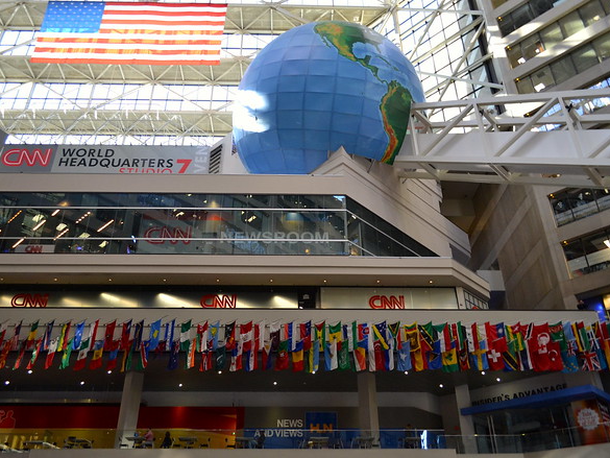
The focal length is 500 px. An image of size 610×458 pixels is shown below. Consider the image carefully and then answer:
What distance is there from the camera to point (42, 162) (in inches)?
1130

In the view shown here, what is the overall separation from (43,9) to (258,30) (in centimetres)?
2128

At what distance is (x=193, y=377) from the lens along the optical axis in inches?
872

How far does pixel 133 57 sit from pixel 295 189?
62.1ft

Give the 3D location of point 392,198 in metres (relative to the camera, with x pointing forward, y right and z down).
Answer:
(26.36, 4.62, -1.60)

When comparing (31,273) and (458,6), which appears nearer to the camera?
(31,273)

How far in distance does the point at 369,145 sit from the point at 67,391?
62.9ft

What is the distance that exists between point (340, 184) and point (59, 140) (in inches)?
1922

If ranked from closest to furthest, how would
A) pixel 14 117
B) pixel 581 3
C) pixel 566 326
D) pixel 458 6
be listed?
pixel 566 326 → pixel 581 3 → pixel 458 6 → pixel 14 117

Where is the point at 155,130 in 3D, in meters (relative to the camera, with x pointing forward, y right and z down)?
(59.35, -17.85, -11.73)

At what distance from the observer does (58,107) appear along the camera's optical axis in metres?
54.7

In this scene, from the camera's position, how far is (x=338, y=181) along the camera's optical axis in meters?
23.9

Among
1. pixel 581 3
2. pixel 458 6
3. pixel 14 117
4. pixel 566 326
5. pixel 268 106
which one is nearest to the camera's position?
pixel 566 326

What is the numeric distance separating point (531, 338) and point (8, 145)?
28926 mm

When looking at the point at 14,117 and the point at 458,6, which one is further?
the point at 14,117

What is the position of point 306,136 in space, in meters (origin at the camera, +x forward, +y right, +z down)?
(24.53, 0.05, -4.57)

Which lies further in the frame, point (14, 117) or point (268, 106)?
point (14, 117)

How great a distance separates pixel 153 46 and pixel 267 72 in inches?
537

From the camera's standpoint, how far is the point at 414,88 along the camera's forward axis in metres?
26.6

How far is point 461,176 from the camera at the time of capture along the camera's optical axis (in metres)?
22.4

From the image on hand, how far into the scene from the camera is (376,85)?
24645mm

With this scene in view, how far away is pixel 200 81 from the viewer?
56030 mm

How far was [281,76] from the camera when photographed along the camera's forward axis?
81.8 ft
